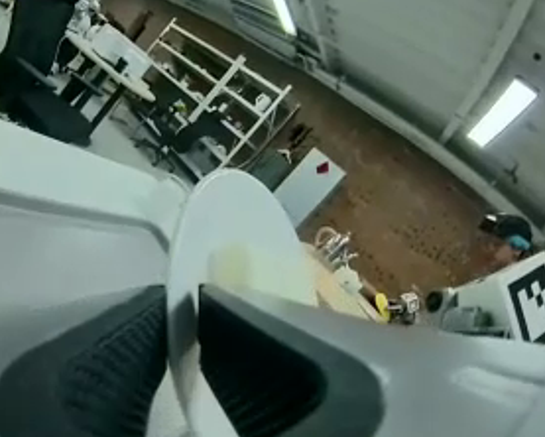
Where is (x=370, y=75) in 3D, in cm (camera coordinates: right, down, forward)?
(125.7, -163.5, 336.5)

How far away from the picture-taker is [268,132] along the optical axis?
12.167 feet

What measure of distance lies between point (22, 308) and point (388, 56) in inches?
135.38

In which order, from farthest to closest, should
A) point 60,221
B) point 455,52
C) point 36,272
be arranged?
point 455,52
point 60,221
point 36,272

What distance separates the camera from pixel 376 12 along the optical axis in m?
2.280

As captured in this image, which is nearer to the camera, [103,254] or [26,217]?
[26,217]

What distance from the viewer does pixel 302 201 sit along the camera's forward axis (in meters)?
3.355

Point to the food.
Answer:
[270, 276]

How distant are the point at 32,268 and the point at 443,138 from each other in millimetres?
3744

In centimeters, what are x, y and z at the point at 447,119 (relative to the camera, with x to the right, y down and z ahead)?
(196.9, -97.7, 310.4)

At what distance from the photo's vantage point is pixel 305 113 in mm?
3682

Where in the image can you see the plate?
[227, 217]

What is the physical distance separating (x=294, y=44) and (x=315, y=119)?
1.009 m

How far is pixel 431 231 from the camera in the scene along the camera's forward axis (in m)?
3.457

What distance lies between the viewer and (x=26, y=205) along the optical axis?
20.6 centimetres

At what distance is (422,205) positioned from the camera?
11.429ft

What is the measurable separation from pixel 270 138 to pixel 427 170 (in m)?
1.916

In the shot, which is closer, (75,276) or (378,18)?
(75,276)

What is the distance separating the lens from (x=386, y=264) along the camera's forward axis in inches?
139.17
